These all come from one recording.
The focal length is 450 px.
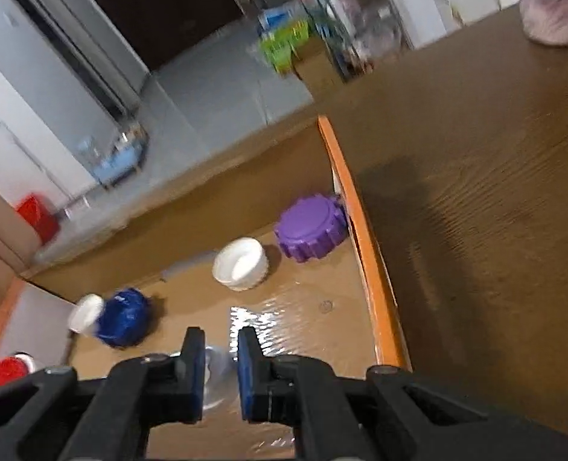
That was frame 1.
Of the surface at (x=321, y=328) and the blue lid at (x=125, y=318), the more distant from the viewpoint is the blue lid at (x=125, y=318).
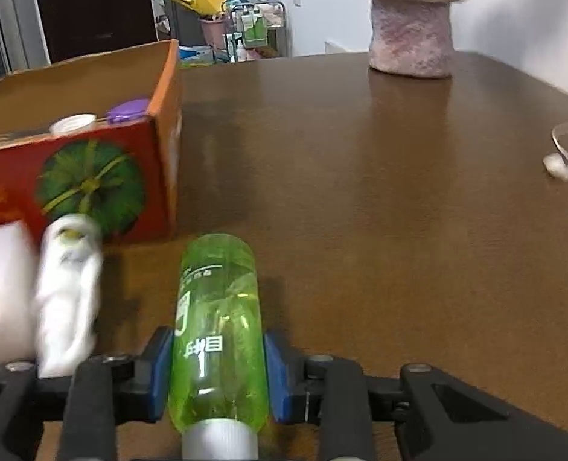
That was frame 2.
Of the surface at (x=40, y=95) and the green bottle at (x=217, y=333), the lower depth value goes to the green bottle at (x=217, y=333).
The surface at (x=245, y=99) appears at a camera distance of 44 cm.
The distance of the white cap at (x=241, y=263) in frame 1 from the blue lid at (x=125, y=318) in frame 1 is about 11 cm.
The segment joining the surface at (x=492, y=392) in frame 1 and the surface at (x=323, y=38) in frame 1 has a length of 213 cm.
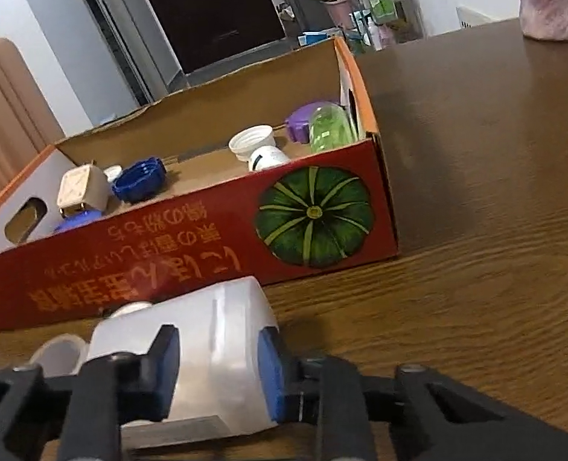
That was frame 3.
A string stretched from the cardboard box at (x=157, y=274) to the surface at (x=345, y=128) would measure 17 cm.
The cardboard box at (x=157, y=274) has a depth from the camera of 25 cm.
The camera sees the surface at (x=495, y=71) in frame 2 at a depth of 54 cm.
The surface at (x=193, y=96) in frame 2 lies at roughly 47 cm from the camera.
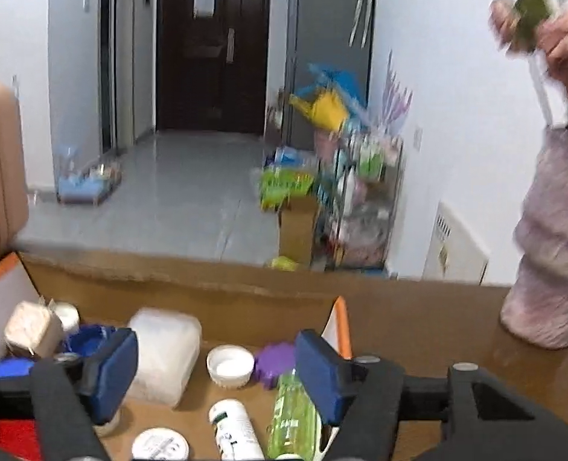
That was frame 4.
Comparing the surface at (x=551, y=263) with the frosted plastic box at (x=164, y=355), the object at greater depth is the surface at (x=551, y=263).
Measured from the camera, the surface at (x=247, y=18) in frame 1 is 412 cm away.
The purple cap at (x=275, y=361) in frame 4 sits 39 cm from the camera.
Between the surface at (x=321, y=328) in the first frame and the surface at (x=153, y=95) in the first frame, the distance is 404 cm.
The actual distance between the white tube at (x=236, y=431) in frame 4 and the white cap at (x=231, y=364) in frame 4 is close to 9 cm.
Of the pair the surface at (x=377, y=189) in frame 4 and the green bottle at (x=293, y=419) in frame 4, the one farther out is the surface at (x=377, y=189) in frame 4.
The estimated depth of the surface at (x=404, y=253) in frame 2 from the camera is 23 cm.
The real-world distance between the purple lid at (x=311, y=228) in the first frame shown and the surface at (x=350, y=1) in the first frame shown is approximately 173 cm.
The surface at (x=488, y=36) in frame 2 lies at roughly 63 cm from the camera.
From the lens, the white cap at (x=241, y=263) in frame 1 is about 32 cm away.
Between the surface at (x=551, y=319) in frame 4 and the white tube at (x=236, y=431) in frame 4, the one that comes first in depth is the white tube at (x=236, y=431) in frame 4.
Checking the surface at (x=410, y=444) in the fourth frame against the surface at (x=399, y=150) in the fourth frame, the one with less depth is the surface at (x=410, y=444) in the fourth frame.
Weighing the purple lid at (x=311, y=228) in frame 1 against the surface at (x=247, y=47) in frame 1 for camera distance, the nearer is the purple lid at (x=311, y=228) in frame 1.
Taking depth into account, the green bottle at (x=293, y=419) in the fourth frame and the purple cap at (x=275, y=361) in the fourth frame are 8 cm apart.
